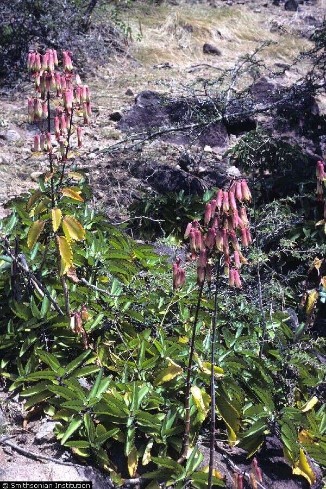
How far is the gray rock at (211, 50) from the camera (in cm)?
1006.2
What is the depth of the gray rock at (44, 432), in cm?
283.0
